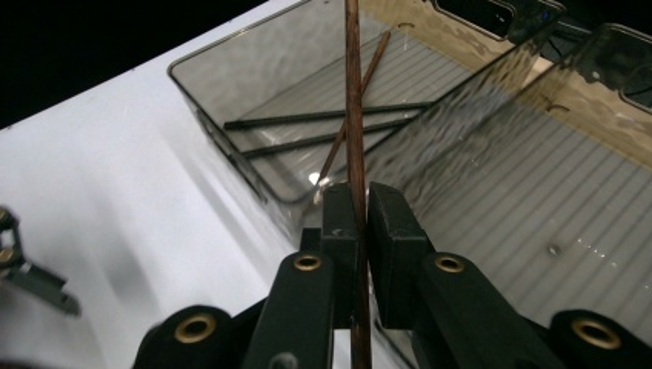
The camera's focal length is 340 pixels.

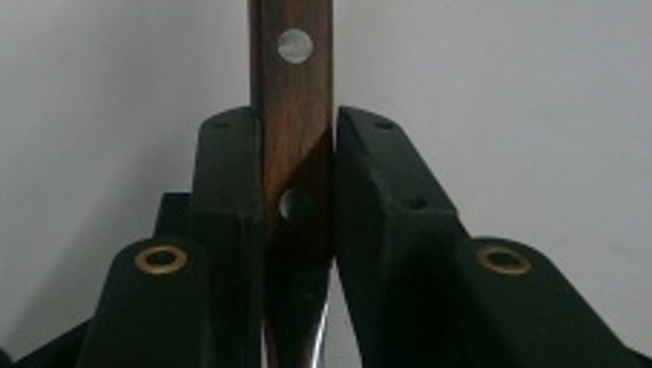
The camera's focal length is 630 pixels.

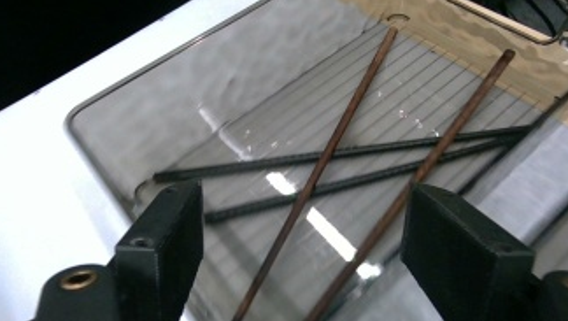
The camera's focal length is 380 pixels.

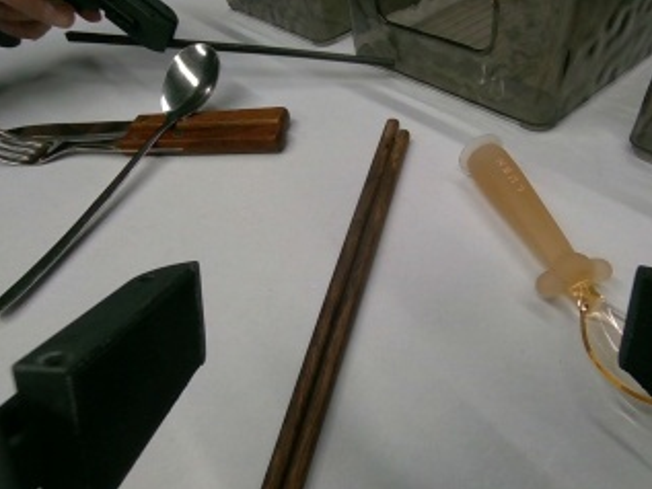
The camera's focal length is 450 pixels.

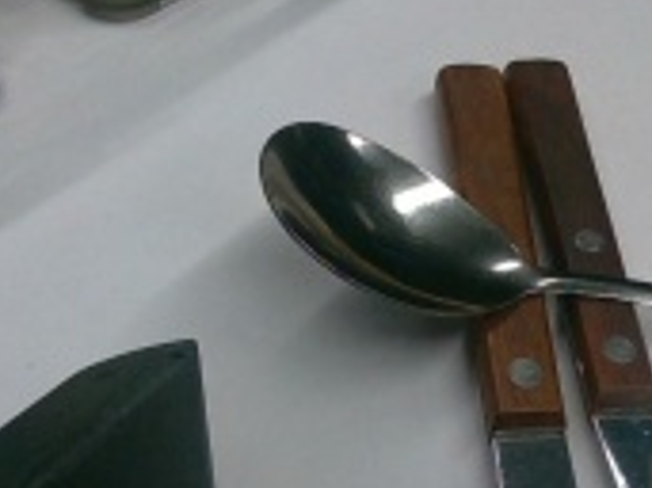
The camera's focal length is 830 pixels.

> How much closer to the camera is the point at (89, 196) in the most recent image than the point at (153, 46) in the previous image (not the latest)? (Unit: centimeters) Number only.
11.9
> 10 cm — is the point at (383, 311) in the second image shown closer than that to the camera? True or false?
true
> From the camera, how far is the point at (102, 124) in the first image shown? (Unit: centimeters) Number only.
32.4
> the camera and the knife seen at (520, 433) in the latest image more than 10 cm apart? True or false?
true
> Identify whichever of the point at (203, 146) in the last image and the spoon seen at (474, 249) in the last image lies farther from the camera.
point at (203, 146) in the last image
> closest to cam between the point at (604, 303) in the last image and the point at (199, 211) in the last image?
point at (604, 303) in the last image
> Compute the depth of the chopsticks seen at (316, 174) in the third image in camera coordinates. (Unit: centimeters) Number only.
23.6
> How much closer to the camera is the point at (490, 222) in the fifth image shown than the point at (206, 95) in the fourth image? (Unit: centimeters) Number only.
11.2
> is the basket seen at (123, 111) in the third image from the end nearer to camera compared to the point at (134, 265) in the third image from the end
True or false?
false
